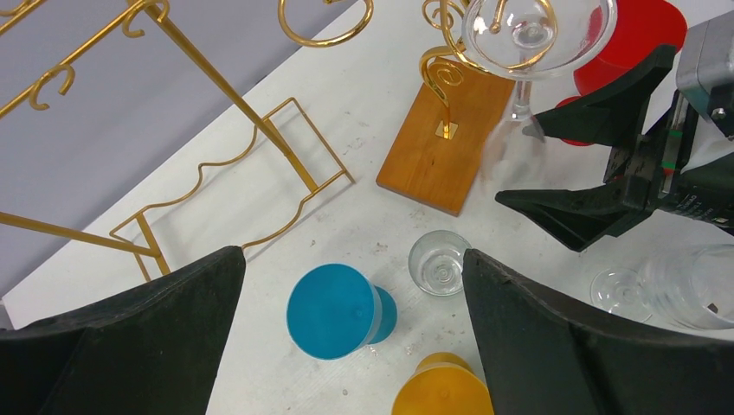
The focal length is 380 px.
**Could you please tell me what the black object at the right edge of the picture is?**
It is a robotic gripper with two black fingers.

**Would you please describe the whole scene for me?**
A robotic workspace is seen from a tilted angle, with black gripper fingers reaching in from the bottom and another black gripper at the right. Colorful plastic cups and clear glassware are set out on a pale tabletop. Gold-colored metal racks stand at the left and near the top, one of them with a wooden base.

**Please report the distance between the lens and the blue cup @ (333, 312).**
Relative to the camera, the blue cup @ (333, 312) sits at a depth of 35.8cm.

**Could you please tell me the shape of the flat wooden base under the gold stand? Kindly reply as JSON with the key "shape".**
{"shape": "rectangular"}

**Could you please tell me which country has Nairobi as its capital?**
Nairobi is the capital of Kenya.

**How far to the side of the end effector does the blue cup @ (333, 312) lie?**
Measured left/right from the fingertips, the blue cup @ (333, 312) sits 2.6cm to the left.

